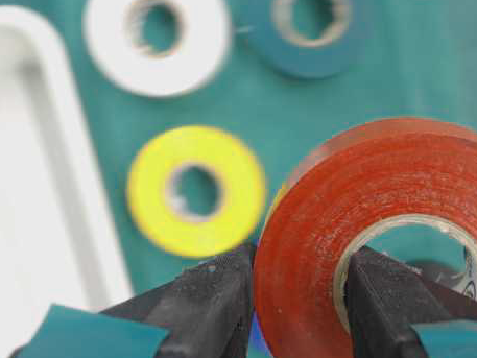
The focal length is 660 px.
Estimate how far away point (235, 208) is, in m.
0.387
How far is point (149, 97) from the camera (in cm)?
40.1
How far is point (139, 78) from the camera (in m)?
0.381
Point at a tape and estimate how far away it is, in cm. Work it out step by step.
Location: (184, 233)
Opposite edges: (127, 192), (265, 192)
Apparent size = 265 - 127 = 138 px
Actual size ≈ 8.1 cm
Distance from the camera = focal length · actual size / apparent size = 660 · 8.1 / 138 = 38.7 cm
